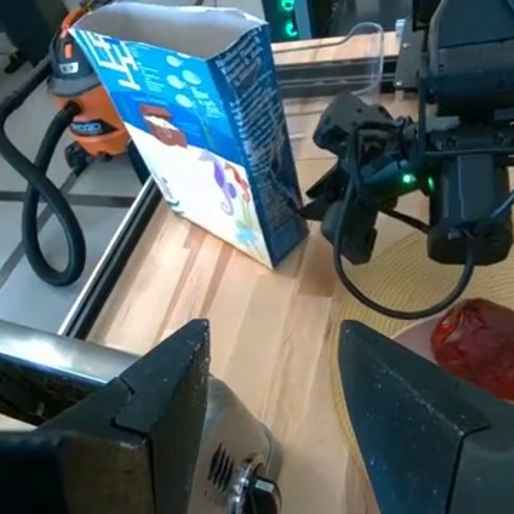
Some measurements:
left/right shift for the red fruit (meters) = right 0.18
tool-frame move to the blue cereal box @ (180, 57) (meters) = left 0.06, up 0.08 and forward 0.32
the red fruit offset above or below gripper aim (wrist camera) (meters) = down 0.13
fingertip approach distance the red fruit (meters) = 0.21
